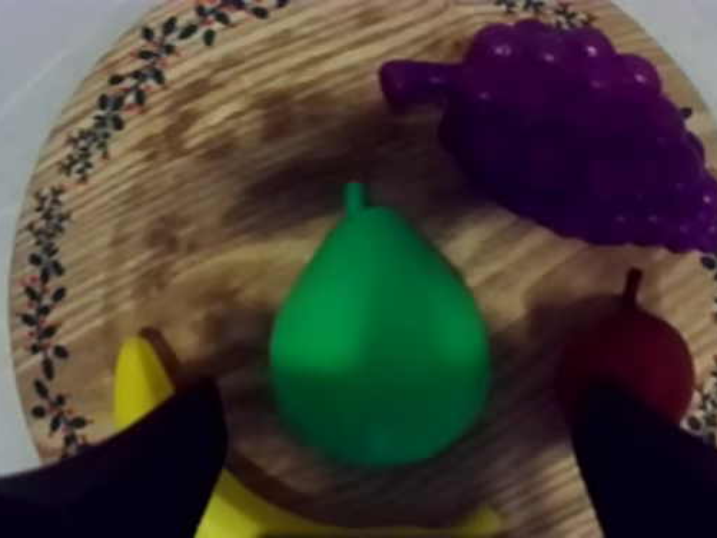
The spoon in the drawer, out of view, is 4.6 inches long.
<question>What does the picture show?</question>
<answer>Toy fruit lies on a wood-patterned board with a leafy border, with dark gripper fingers at the bottom edge.</answer>
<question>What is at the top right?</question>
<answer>a bunch of purple toy grapes</answer>
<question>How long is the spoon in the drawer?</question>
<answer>4.6 inches</answer>
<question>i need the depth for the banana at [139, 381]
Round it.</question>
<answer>I'd say 18 cm.</answer>
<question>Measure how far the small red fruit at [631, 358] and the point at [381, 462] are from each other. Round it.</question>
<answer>The distance is about 8 cm.</answer>
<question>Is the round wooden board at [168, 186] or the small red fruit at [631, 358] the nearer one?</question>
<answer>Going with the small red fruit.</answer>
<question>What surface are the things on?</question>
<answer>a round wood-grain board</answer>
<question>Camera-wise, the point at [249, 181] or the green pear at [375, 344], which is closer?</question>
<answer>It looks like the green pear at [375, 344] is nearer.</answer>
